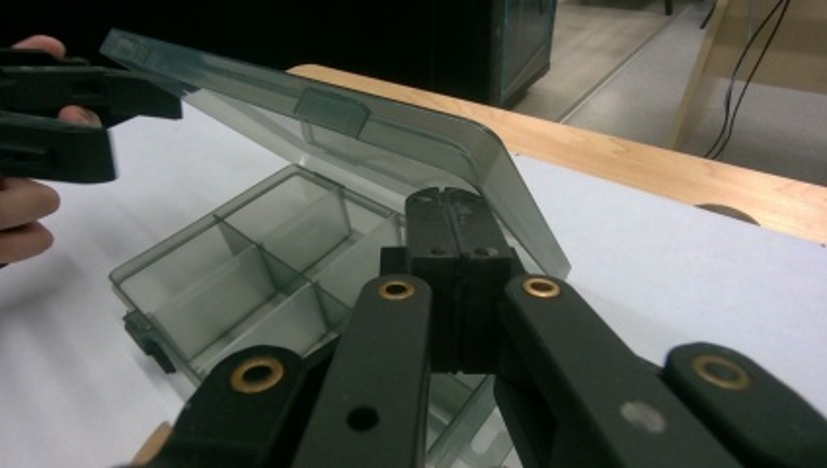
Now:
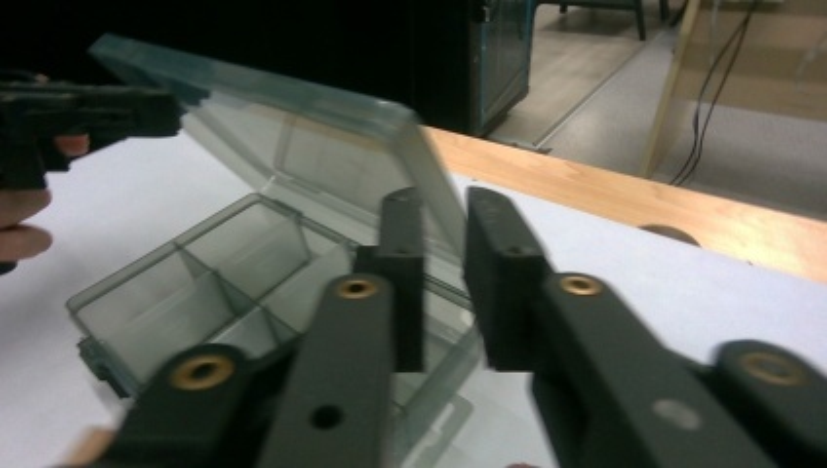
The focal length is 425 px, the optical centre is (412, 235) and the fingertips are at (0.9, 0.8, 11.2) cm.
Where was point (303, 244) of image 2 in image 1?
[346, 219]
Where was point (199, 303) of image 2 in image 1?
[244, 277]
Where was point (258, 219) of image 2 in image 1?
[297, 191]
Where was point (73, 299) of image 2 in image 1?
[115, 271]
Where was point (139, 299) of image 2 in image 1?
[183, 271]
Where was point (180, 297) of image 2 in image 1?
[224, 271]
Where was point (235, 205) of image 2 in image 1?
[272, 178]
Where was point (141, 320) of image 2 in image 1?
[186, 295]
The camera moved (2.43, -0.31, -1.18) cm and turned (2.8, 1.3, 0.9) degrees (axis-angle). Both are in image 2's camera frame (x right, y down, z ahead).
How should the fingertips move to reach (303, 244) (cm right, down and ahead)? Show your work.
In image 1: (346, 219)
Lens distortion: small
With the camera's turn undone = (346, 219) rotated by (-2.8, -1.3, -0.9) degrees = (336, 241)
Shift in x = 336 - 303 = 33 px
Pixels from centre = 336 - 412 = -76 px
Depth = (focal length × move right - pixels from centre × move ahead) / shift = (425 × 2.43 - (-76) × (-1.18)) / 33 = (1032.75 - 89.68) / 33 = 943.07 / 33 = 28.6 cm
Right of the camera = (x - centre x) × depth / focal length = (303 - 412) × 28.6 / 425 = -7.3 cm
Down from the camera = (y - centre y) × depth / focal length = (244 - 235) × 28.6 / 425 = 0.6 cm
Offset = (right, down, depth) - fingertips = (-7.3, 0.6, 28.6) - (0.9, 0.8, 11.2) = (-8.2, -0.2, 17.4) cm
Is that point where the fingertips would close? no
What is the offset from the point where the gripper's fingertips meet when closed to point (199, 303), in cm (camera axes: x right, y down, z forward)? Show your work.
In image 1: (244, 277)
Lens distortion: small
With the camera's turn undone = (244, 277) rotated by (-2.8, -1.3, -0.9) degrees = (233, 301)
Shift in x = 233 - 199 = 34 px
Pixels from centre = 233 - 412 = -179 px
Depth = (focal length × move right - pixels from centre × move ahead) / shift = (425 × 2.43 - (-179) × (-1.18)) / 34 = (1032.75 - 211.22) / 34 = 821.53 / 34 = 24.2 cm
Right of the camera = (x - centre x) × depth / focal length = (199 - 412) × 24.2 / 425 = -12.1 cm
Down from the camera = (y - centre y) × depth / focal length = (303 - 235) × 24.2 / 425 = 3.9 cm
Offset = (right, down, depth) - fingertips = (-12.1, 3.9, 24.2) - (0.9, 0.8, 11.2) = (-13.0, 3.1, 13.0) cm
Is that point where the fingertips would close? no
